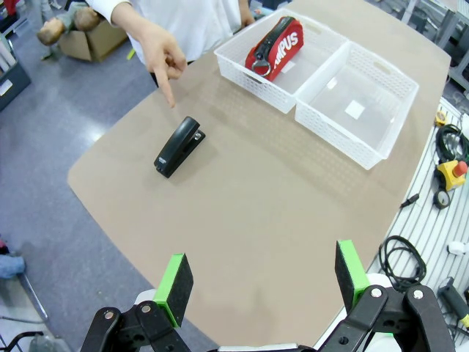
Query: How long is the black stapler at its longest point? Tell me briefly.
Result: Roughly 11.9cm at its longest.
